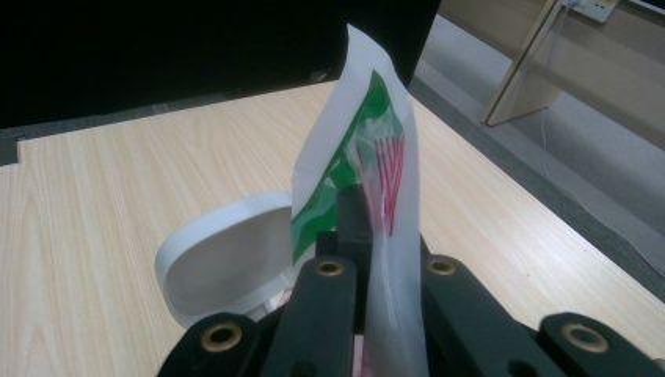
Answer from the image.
Which object has the greater depth, the white lid at (223, 255) or the spot at pixel (179, 87)? Return JSON. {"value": "spot at pixel (179, 87)"}
Which object has the greater depth, the spot at pixel (132, 143) or the spot at pixel (493, 139)? Return JSON. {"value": "spot at pixel (493, 139)"}
Which object has the greater depth, the spot at pixel (39, 217) or the spot at pixel (620, 178)? Return JSON. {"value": "spot at pixel (620, 178)"}
Which object has the greater depth, the spot at pixel (590, 172) or the spot at pixel (243, 80)? Return JSON. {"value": "spot at pixel (590, 172)"}
From the spot at pixel (590, 172), how far is the spot at pixel (620, 178)? Answer in centimetres. Return JSON. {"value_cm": 14.7}
